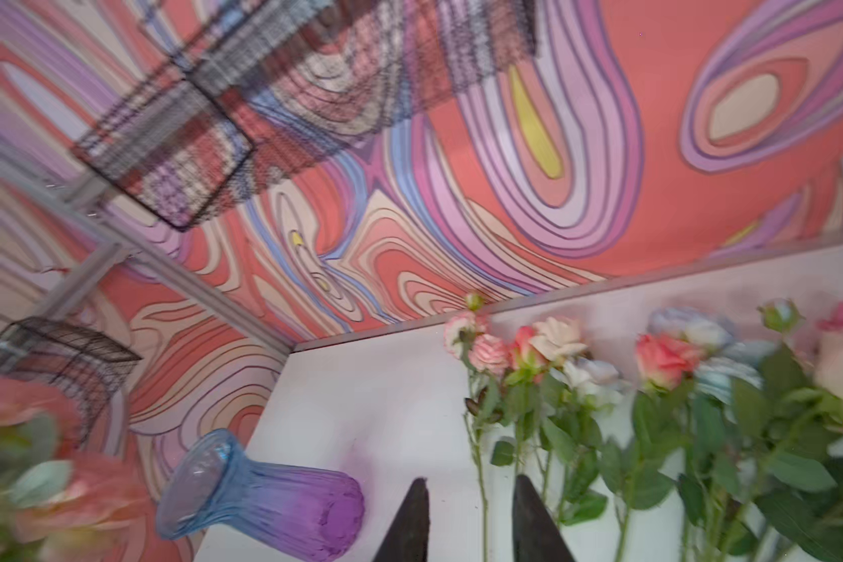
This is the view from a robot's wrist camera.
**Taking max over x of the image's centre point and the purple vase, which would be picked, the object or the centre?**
the centre

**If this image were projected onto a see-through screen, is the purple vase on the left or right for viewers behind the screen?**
right

